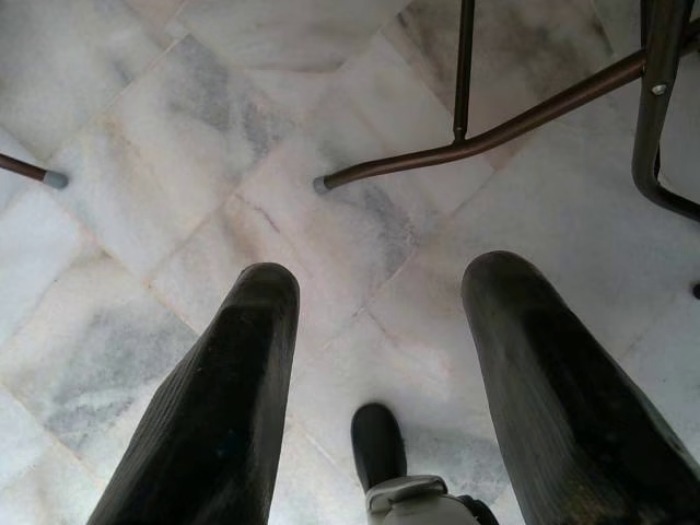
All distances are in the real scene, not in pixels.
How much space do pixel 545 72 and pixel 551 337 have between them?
0.788 m

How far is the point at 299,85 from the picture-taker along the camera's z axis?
0.742 meters

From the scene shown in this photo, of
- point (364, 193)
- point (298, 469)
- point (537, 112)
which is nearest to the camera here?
point (537, 112)

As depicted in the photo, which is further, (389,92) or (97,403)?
(389,92)

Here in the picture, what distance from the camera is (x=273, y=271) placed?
3.78 inches

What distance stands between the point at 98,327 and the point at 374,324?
41.3cm

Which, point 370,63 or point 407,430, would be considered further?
point 370,63

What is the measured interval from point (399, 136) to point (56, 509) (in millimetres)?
742

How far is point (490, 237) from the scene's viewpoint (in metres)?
0.675

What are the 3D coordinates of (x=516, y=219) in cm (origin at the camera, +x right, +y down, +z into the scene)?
(24.5, -6.5, 68.0)

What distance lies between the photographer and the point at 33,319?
666mm

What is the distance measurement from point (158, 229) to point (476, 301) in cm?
68.0

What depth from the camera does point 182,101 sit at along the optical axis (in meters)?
0.739

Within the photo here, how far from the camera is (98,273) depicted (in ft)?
2.221

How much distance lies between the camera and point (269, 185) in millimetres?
703

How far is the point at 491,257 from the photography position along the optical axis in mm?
102

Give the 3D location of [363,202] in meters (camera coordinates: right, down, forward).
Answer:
(0.012, -0.091, 0.695)

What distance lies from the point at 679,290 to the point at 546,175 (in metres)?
0.256

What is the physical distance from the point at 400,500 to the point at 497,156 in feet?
1.719

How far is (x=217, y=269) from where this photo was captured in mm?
675

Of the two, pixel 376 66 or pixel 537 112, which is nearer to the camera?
pixel 537 112

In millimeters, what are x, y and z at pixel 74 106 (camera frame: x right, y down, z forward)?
(-474, -261, 742)

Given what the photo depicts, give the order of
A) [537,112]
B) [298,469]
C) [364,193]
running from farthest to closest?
[364,193] → [298,469] → [537,112]
